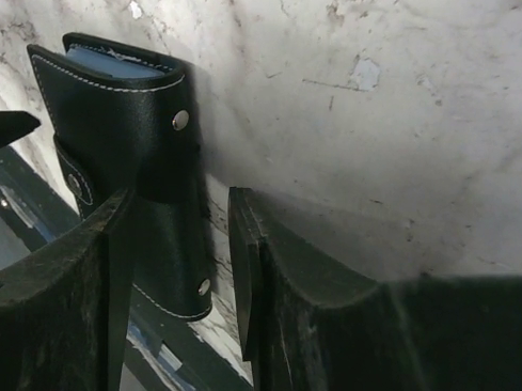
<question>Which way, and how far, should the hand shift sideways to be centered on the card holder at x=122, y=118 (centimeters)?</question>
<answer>left: 1.9</answer>
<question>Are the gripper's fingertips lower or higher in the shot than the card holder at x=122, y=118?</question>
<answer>lower</answer>
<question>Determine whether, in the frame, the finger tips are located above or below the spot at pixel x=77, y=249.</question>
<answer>above</answer>
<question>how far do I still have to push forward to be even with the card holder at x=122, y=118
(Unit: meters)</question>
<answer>0.016</answer>
